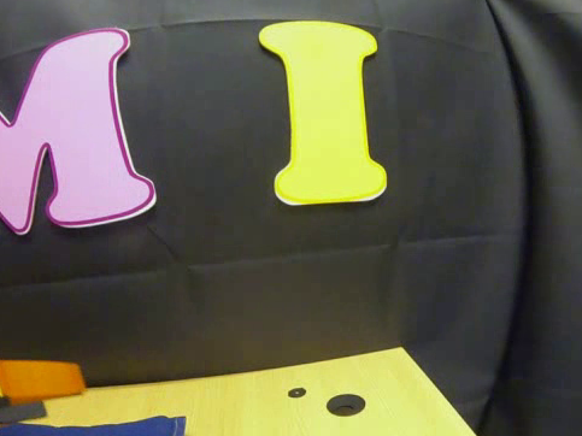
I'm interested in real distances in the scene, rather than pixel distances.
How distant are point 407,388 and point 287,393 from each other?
17.9 centimetres

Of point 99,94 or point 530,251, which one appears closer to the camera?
point 99,94

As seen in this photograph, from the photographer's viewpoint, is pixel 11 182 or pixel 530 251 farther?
pixel 530 251

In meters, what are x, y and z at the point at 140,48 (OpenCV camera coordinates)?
(-0.177, -0.257, 0.425)

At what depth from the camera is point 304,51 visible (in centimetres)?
47.3

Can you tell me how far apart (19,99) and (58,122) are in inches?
2.99

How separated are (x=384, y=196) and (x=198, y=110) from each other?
28.0cm

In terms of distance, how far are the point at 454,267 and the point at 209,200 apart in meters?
0.396

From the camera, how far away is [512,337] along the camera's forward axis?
612 millimetres

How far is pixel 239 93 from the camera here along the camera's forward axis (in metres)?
0.466

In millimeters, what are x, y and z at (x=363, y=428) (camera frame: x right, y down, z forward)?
(100, 292, 411)

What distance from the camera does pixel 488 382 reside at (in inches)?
26.10

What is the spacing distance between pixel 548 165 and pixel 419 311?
1.191 feet

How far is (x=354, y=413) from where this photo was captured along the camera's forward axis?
442 mm

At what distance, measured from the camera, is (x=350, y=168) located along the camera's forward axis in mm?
516

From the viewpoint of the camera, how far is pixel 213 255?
1.659 ft

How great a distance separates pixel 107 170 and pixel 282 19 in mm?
321

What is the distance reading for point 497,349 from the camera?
0.644 m

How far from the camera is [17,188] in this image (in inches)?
16.77

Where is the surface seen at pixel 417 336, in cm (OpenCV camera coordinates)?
(21.9, 21.6, 59.8)
